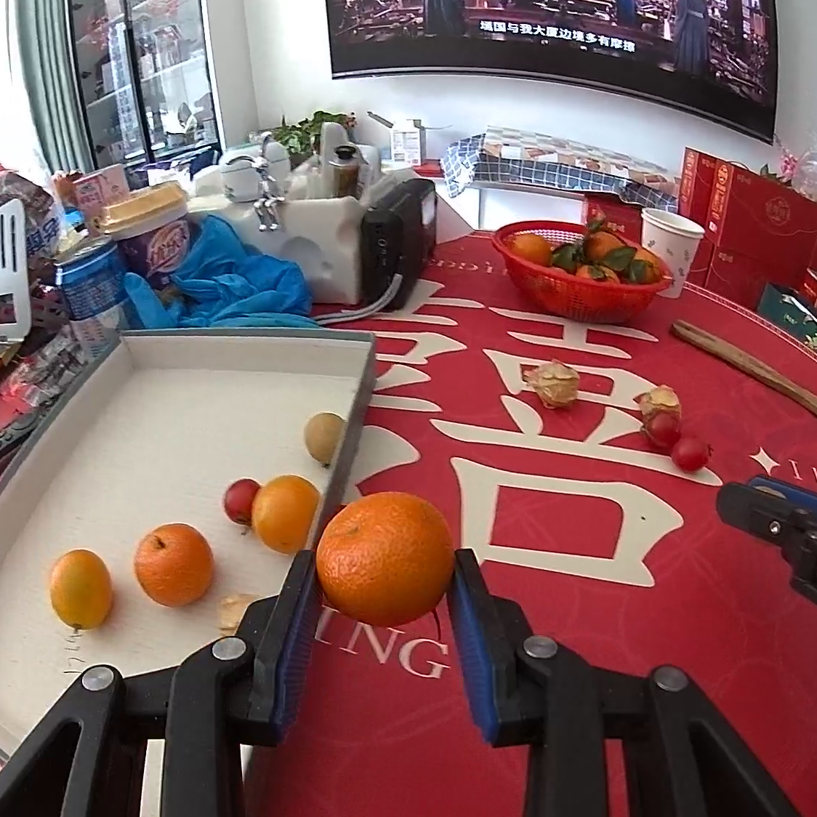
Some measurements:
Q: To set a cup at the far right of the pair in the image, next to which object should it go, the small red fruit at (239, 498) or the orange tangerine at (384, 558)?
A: the orange tangerine
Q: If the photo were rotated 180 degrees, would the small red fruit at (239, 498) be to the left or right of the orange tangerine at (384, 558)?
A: right
